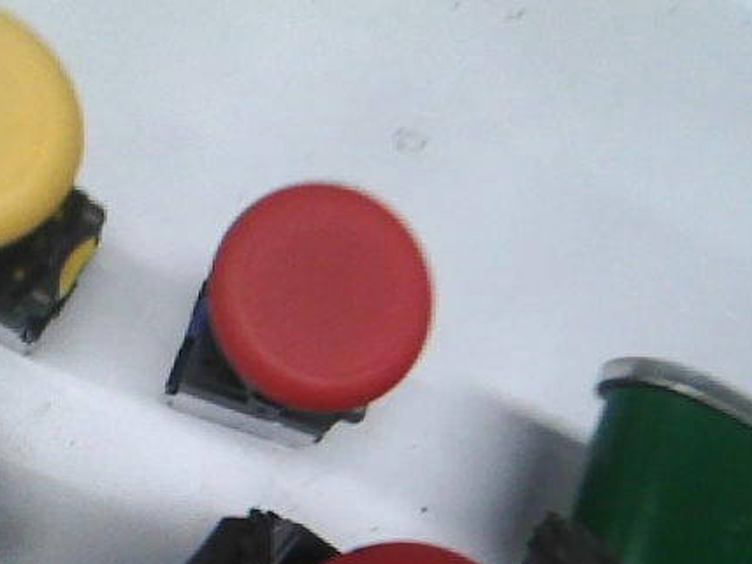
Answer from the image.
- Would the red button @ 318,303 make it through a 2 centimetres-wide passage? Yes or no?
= No
